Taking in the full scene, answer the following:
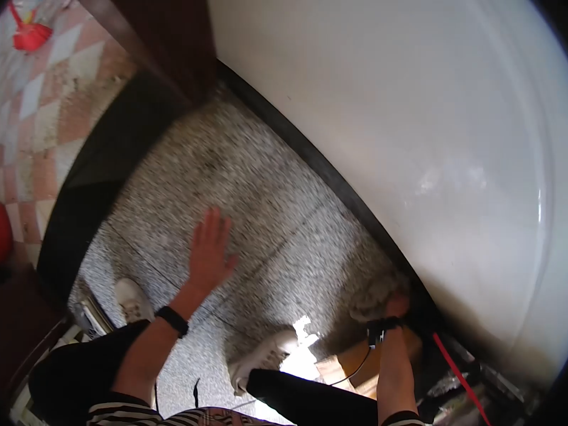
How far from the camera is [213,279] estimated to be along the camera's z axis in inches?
14.60

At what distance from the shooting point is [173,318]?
295mm

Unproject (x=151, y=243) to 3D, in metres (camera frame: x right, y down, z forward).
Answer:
(-0.294, 0.071, 0.421)

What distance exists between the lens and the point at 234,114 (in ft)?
1.325

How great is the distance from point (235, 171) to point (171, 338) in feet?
1.097

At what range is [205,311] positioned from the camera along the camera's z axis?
0.476 metres

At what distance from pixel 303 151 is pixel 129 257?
0.474 meters

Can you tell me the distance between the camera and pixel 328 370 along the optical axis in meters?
0.539

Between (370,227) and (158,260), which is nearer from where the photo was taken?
(158,260)

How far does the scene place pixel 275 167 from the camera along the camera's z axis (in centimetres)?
44.1

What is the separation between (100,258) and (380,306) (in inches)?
29.21

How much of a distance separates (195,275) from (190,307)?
0.063 m

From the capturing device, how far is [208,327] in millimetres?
486

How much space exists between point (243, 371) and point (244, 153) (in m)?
0.532

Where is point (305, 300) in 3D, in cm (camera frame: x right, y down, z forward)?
(5.7, 22.1, 51.9)

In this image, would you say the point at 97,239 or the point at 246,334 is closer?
the point at 97,239

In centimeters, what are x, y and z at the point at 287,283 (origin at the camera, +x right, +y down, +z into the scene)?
(1.1, 16.7, 49.8)

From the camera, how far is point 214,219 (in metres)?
0.421

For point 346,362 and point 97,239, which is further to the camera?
point 346,362

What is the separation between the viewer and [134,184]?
0.387 meters

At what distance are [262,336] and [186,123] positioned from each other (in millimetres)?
550
